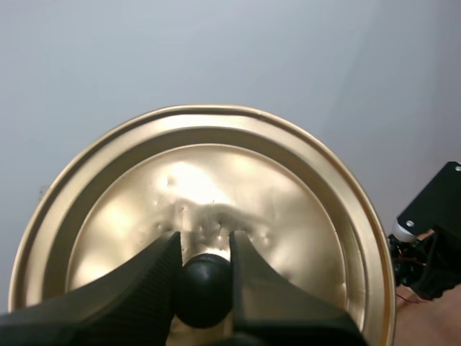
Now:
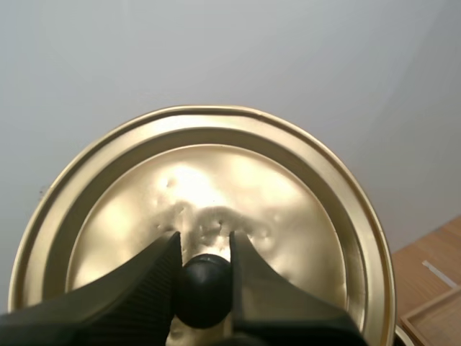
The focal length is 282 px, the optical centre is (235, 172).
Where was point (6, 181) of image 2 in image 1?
out of view
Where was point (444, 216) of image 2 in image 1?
[387, 213]
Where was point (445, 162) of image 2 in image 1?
[383, 160]
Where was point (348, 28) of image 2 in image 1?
[279, 30]
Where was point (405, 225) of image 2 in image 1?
hidden
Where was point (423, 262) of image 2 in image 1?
hidden
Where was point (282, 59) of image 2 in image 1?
[213, 60]
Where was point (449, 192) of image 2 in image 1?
[389, 189]
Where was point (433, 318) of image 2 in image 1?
hidden
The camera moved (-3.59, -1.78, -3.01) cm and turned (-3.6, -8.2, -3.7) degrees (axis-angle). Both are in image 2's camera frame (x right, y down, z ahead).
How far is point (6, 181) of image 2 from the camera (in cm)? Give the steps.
Same point in image 1: out of view, so can't triangulate
Estimated depth ≈ 43.2 cm
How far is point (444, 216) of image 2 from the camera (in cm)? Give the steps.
Same point in image 1: (387, 213)
Lens distortion: small
Without the rotation = (387, 213) rotated by (3.6, 8.2, 3.7) degrees = (439, 210)
Parallax in y = 210 − 216 = -6 px, too small to triangulate
Estimated depth ≈ 65.6 cm
